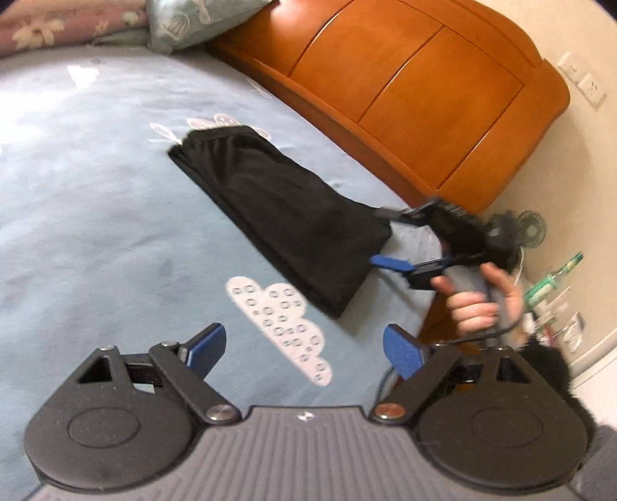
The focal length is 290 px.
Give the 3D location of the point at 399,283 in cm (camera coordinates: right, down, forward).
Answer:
(14.3, 3.4, 42.1)

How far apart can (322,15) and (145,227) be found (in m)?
0.783

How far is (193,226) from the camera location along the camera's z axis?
288 millimetres

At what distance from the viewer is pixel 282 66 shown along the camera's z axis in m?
0.709

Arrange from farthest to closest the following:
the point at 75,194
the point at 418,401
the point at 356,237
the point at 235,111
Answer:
the point at 235,111, the point at 356,237, the point at 75,194, the point at 418,401

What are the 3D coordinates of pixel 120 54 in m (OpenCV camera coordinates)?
(-0.484, -0.540, 0.485)

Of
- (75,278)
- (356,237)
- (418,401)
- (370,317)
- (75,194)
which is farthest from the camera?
(356,237)

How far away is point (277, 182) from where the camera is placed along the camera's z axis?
1.233ft

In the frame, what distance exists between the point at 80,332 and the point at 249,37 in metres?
0.951

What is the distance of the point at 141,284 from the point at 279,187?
0.222 m

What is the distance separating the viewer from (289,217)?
34.2cm

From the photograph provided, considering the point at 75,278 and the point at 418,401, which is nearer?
the point at 418,401

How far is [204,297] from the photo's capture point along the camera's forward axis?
24.5 cm

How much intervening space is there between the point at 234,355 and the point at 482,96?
736mm

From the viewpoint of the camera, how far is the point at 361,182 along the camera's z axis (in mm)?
604

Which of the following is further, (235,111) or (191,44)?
(191,44)

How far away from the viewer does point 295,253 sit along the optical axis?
1.036 ft

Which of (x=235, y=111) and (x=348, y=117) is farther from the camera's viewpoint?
(x=348, y=117)

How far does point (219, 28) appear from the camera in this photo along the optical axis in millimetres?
649

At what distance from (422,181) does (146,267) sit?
0.626m

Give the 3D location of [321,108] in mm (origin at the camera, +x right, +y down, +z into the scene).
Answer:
(42, -411, 696)

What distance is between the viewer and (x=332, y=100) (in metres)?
0.687

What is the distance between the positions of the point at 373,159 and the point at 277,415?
0.711 meters
